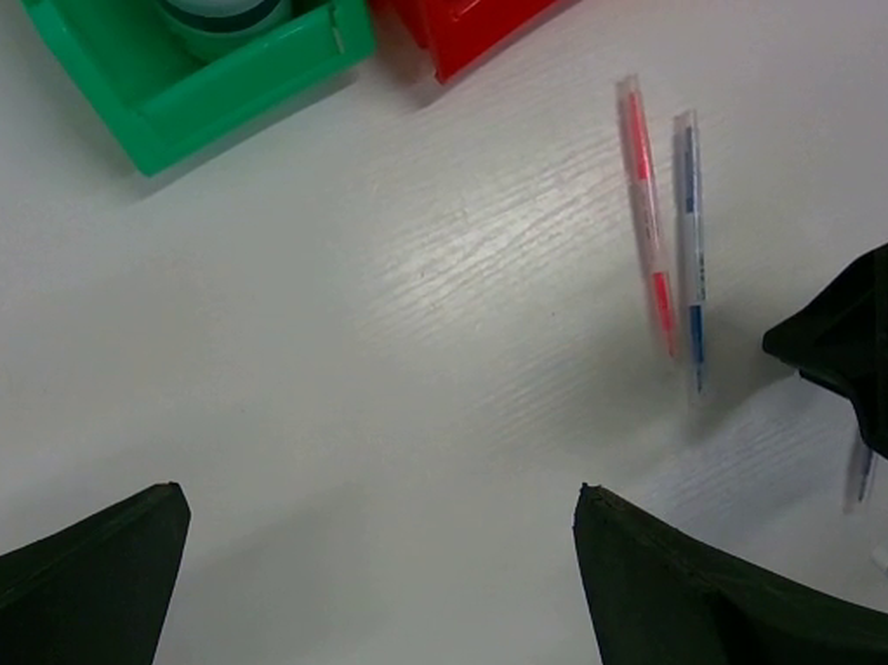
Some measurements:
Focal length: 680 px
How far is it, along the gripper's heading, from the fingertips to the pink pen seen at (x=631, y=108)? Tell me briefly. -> The pink pen seen at (x=631, y=108): 26.6 centimeters.
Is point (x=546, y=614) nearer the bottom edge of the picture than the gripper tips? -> Yes.
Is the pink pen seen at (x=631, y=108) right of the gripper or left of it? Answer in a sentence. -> That's right.
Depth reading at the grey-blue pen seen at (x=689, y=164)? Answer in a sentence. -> The camera is 35.8 centimeters from the grey-blue pen seen at (x=689, y=164).
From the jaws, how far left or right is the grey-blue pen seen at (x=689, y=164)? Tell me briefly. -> Close to 15.9 centimeters right.
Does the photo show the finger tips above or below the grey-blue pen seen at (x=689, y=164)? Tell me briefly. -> The finger tips appear below the grey-blue pen seen at (x=689, y=164) in the photo.
